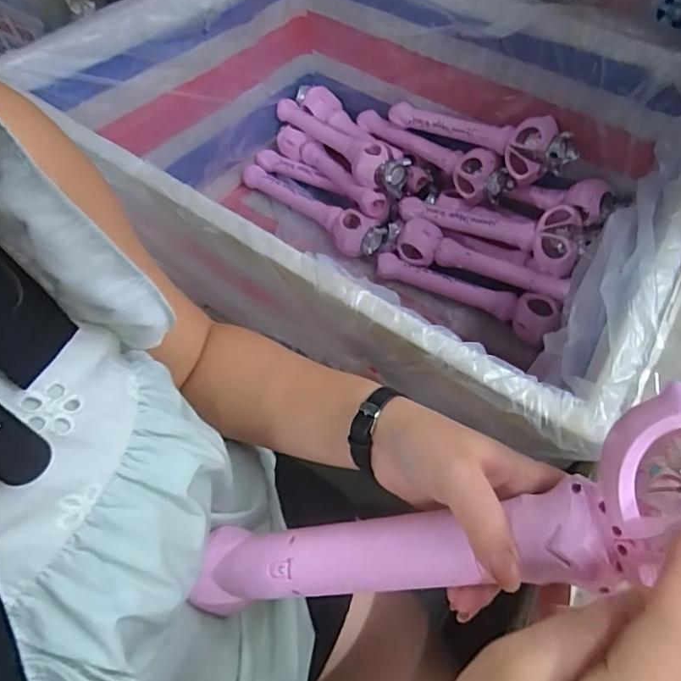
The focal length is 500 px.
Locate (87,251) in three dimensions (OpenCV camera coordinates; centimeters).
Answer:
(-9.1, -3.4, 19.1)

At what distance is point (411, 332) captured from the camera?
413 millimetres

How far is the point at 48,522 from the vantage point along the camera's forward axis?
234 mm

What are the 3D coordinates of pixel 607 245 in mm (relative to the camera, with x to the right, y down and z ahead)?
(274, -97, 481)

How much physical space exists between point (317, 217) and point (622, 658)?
0.90 meters

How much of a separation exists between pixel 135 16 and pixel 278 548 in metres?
0.73

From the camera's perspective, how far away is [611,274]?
0.44m

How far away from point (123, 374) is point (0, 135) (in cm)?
12.9

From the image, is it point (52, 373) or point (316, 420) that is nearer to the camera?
point (52, 373)

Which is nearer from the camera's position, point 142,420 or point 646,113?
point 142,420

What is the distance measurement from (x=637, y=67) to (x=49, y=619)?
846 mm

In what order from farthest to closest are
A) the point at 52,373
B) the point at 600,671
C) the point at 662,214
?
the point at 662,214 > the point at 52,373 > the point at 600,671

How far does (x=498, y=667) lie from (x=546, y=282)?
28.00 inches

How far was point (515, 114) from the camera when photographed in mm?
804

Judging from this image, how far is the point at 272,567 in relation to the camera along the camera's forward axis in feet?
1.06

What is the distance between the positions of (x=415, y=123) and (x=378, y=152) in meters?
0.12

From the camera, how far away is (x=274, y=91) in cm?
98.9

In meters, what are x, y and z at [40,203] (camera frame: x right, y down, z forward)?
(-0.098, -0.046, 0.172)

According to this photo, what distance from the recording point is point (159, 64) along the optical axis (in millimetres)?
757

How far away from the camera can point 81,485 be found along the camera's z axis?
0.786 feet

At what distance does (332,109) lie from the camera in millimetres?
1010

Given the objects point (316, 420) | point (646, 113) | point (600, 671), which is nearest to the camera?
point (600, 671)

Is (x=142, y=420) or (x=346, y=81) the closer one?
(x=142, y=420)
